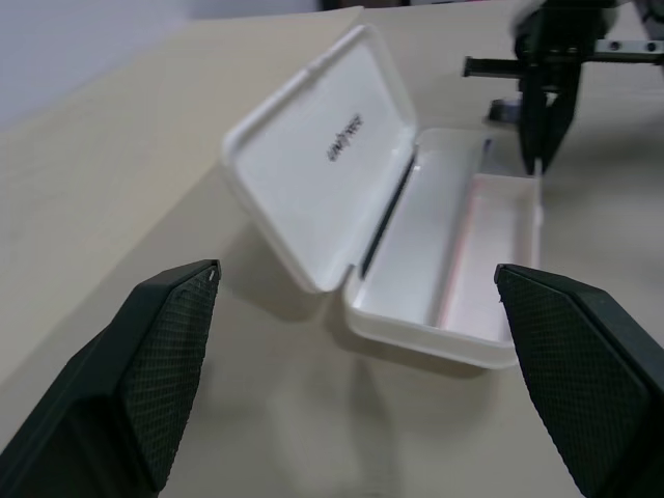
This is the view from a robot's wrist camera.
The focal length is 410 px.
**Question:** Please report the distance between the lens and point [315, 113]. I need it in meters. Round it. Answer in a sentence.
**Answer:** In camera coordinates, point [315, 113] has a depth of 0.23 m.

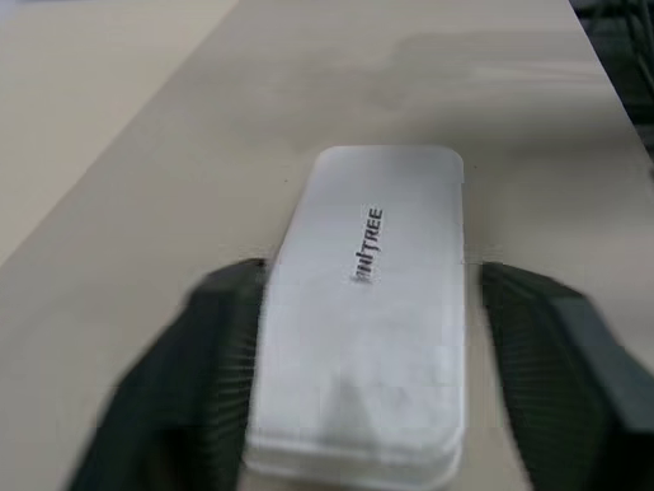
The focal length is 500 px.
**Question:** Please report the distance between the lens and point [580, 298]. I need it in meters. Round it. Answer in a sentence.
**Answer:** In camera coordinates, point [580, 298] has a depth of 0.08 m.

